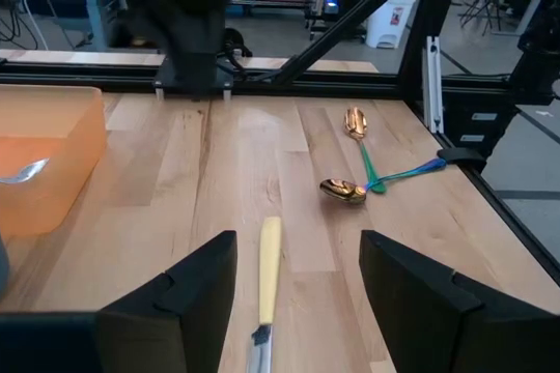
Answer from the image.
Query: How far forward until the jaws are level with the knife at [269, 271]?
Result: 150 mm.
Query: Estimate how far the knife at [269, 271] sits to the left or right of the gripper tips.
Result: 11 mm to the left.
